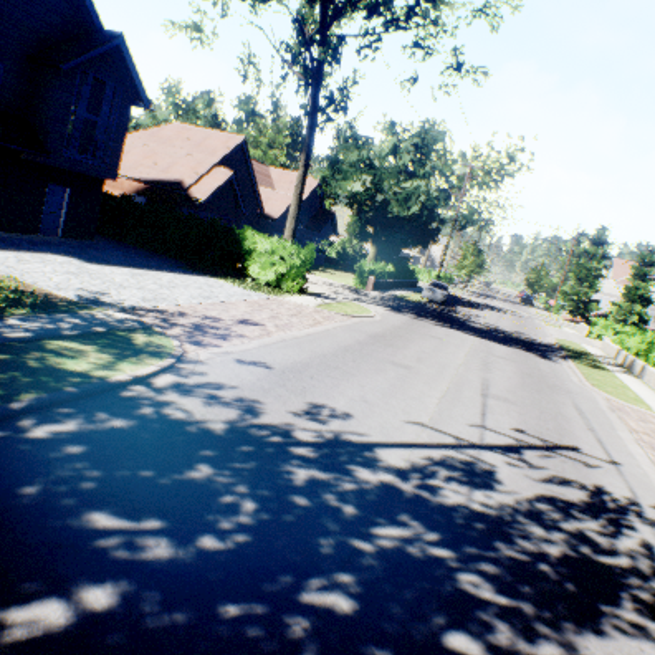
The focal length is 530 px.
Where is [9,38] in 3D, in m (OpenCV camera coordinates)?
(-11.46, -10.39, 18.04)

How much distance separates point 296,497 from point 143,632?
272 cm

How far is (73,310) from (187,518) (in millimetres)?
7839

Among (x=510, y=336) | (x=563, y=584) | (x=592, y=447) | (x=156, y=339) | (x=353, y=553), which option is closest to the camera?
(x=353, y=553)

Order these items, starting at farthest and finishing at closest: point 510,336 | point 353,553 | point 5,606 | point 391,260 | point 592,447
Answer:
1. point 391,260
2. point 510,336
3. point 592,447
4. point 353,553
5. point 5,606

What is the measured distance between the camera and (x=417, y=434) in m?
9.90

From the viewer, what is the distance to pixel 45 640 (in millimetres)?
3669

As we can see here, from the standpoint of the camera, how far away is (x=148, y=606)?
422 cm

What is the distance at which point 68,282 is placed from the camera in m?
14.7

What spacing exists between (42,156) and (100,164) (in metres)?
3.27

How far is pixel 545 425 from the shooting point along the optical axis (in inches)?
511

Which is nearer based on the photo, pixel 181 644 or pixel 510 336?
pixel 181 644

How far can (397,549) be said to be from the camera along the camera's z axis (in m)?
5.98

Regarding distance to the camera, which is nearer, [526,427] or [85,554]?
[85,554]

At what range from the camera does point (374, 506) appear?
6787 millimetres

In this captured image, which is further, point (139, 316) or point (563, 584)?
point (139, 316)

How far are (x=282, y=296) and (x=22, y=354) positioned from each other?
14.5 m

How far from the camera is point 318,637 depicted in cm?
441

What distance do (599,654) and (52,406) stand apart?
268 inches

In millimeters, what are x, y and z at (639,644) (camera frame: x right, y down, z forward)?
(3078, 3120, 5554)

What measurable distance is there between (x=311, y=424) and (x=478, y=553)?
344 centimetres

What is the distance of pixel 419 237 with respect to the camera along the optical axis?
46.2m

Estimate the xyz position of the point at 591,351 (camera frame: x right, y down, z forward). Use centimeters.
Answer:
(1678, 141, 3457)
